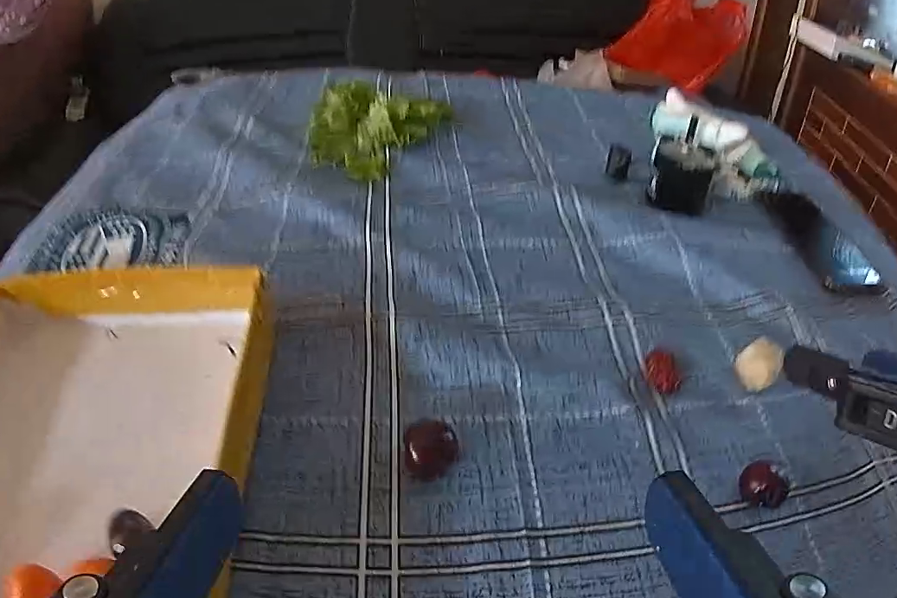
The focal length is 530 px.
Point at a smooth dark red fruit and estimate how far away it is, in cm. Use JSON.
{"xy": [429, 444], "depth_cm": 25.1}
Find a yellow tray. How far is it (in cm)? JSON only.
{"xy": [102, 377], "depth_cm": 28.4}
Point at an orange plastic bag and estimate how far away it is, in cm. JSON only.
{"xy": [679, 41], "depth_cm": 100.8}
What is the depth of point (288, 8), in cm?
124.1
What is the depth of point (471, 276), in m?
0.362
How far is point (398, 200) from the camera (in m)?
0.430
